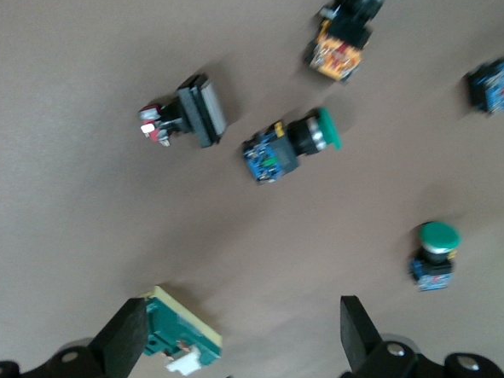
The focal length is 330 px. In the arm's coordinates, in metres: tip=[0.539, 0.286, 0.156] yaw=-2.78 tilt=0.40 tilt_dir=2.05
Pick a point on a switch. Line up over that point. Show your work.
Switch: at (181, 342)
Spot straight below the gripper: (242, 163)
Gap right in the picture ~ -0.077 m
Gap up in the picture ~ -0.200 m
Picture right, in the arm's axes = (cos(yaw), sin(yaw)) = (cos(-2.78), sin(-2.78)) = (-0.935, -0.354)
Picture up, in the arm's axes = (-sin(yaw), cos(yaw)) = (0.354, -0.935)
Move = gap right * picture right + gap up * picture up = -0.077 * (-0.935, -0.354) + (-0.200) * (0.354, -0.935) = (0.001, 0.214) m
Target = tip + move = (0.539, 0.286) + (0.001, 0.214) = (0.540, 0.500) m
Distance to move = sqrt(0.001**2 + 0.214**2) = 0.214 m
Lined up before moving (within 0.02 m)? 0.214 >= 0.02, so no
